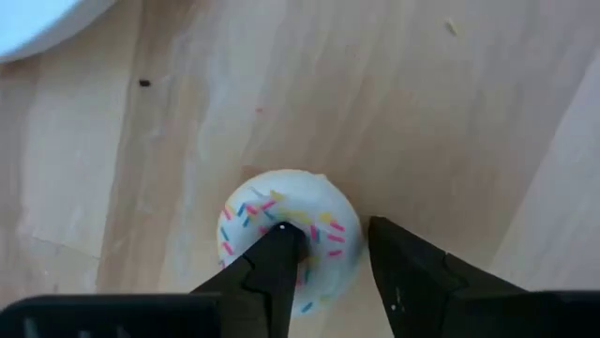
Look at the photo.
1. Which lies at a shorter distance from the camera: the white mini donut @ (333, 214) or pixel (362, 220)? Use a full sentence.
Comparing the white mini donut @ (333, 214) and pixel (362, 220), the smaller distance from the camera belongs to the white mini donut @ (333, 214).
